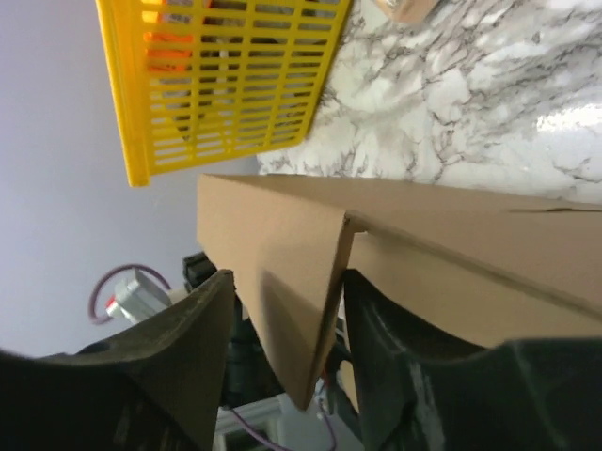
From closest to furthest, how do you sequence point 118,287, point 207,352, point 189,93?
point 207,352 < point 118,287 < point 189,93

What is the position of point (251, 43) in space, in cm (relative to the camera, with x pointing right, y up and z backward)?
(-5.2, 18.4, -36.8)

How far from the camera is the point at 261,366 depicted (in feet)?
1.175

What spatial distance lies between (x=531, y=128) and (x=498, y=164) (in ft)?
0.108

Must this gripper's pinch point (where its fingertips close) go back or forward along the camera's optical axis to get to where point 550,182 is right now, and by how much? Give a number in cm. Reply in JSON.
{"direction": "forward", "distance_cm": 7.4}

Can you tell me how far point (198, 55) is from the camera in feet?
1.160

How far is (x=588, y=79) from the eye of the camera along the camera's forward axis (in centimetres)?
19.7

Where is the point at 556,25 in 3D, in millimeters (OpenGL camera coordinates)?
(144, 115, -208)

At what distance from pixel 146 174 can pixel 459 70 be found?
35.2 centimetres

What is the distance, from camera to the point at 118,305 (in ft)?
0.948

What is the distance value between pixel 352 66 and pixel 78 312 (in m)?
0.667

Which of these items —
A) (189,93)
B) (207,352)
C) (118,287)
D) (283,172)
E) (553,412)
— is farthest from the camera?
(283,172)

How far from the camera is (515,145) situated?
0.241 m

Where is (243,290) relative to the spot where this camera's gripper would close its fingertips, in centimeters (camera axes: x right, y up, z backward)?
(-2.4, -1.2, -3.5)

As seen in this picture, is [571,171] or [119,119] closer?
[571,171]

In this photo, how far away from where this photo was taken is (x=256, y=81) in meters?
0.407

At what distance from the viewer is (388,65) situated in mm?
349

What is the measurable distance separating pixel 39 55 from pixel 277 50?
1.689 ft

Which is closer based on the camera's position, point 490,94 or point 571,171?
point 571,171

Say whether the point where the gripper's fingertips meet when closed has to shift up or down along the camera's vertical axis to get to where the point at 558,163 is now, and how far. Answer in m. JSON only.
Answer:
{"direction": "up", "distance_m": 0.058}

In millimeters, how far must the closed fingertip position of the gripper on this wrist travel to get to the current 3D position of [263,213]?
32

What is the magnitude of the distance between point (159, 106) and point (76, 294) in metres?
0.489

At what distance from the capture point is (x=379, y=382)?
0.244 ft

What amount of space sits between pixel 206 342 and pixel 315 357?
0.034 m

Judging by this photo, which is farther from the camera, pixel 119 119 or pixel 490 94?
pixel 119 119

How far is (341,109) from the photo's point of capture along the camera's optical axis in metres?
0.436

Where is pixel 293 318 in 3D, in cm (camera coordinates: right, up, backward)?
(-0.3, -3.1, -12.8)
